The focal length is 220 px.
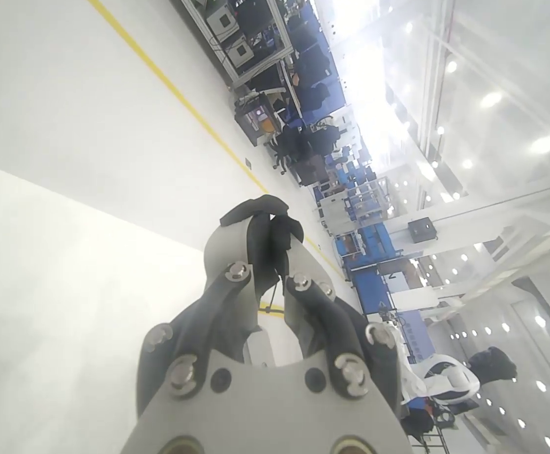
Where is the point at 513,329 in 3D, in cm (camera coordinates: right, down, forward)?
(722.7, 309.7, 675.0)

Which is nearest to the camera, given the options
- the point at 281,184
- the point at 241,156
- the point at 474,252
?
the point at 241,156

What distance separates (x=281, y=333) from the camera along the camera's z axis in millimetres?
2115

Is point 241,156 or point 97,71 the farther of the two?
point 241,156

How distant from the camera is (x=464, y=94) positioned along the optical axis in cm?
602.8

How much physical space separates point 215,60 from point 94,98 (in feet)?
7.113

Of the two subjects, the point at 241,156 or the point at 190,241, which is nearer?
the point at 190,241

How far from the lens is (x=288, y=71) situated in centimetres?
277.8

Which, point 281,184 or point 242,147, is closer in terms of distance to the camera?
point 242,147

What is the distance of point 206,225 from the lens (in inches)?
62.73

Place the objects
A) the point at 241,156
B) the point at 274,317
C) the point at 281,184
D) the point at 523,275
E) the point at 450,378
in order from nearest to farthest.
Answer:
the point at 450,378 < the point at 274,317 < the point at 241,156 < the point at 281,184 < the point at 523,275

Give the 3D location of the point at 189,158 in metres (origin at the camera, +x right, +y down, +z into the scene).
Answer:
(-0.651, -0.517, 1.645)

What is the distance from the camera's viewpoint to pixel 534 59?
409.7 cm

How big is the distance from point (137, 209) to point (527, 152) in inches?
302.79

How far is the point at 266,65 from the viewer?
260.3 cm

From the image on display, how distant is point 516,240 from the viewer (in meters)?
6.005

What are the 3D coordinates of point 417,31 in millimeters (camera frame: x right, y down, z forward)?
(4209, -5766, 6423)

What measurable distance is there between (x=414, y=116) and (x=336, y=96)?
329.0cm

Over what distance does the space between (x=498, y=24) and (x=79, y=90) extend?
24.000 feet

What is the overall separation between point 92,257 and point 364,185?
21.756 ft

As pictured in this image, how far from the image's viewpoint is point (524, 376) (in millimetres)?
6247

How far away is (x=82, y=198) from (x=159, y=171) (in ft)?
1.600

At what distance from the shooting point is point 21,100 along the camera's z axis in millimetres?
820
